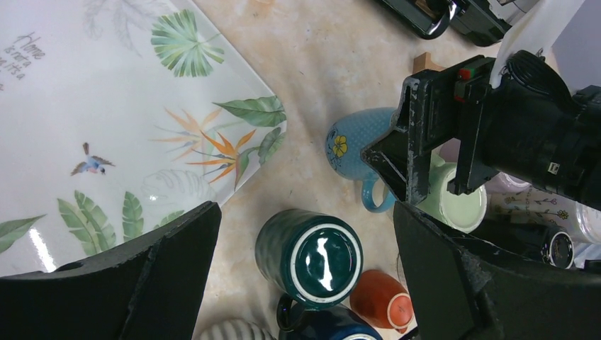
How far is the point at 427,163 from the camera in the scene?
0.715 feet

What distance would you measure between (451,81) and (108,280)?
7.61 inches

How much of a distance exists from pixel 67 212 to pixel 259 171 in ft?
0.583

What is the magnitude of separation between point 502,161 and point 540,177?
23mm

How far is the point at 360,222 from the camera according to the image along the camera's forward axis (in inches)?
15.17

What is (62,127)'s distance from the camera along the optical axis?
268mm

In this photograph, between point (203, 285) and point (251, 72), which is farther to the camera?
point (251, 72)

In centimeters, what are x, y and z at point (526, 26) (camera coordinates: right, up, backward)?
(12.1, 7.9, -16.6)

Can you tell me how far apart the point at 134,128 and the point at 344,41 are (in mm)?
272

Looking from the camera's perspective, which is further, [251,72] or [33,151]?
[251,72]

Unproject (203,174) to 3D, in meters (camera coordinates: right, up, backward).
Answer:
(-0.105, -0.005, -0.313)

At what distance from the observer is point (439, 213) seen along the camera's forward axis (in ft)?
1.066

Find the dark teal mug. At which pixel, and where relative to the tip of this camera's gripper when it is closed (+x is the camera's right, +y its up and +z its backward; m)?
(312,258), offset (0.006, -0.058, -0.119)

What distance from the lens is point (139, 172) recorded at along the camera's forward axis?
29.0cm

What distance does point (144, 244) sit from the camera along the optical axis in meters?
0.090

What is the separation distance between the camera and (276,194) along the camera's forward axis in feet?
1.136

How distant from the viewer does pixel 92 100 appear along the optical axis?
278 mm

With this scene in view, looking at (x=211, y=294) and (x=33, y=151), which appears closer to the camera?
(x=33, y=151)
